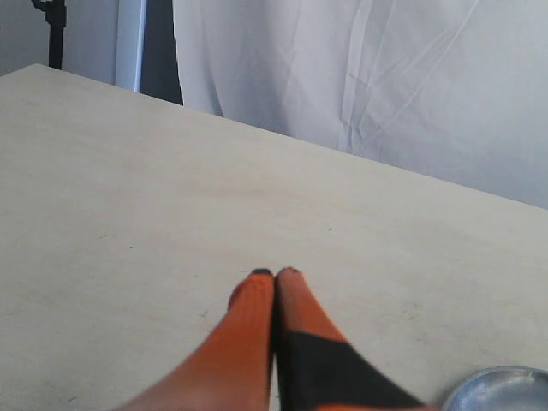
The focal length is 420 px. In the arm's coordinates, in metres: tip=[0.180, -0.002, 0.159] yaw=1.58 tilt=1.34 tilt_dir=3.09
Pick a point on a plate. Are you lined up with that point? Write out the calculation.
Plate: at (501, 390)
Spot straight below the gripper: below the picture
Error right in the picture ≈ 0.204 m
Error up in the picture ≈ 0.086 m
Picture right, in the arm's axes = (cos(yaw), sin(yaw)) = (cos(1.58), sin(1.58)) = (-0.009, 1.000)
Picture up, in the arm's axes = (-sin(yaw), cos(yaw)) = (-1.000, -0.009)
Move = error right × picture right + error up × picture up = 0.204 × (-0.009, 1.000) + 0.086 × (-1.000, -0.009) = (-0.088, 0.203) m
Goal = tip + move = (0.180, -0.002) + (-0.088, 0.203) = (0.092, 0.201) m
Distance to move = √((-0.088)² + 0.203²) = 0.221 m
Lined up (within 0.02 m)? 0.221 ≥ 0.02, so no
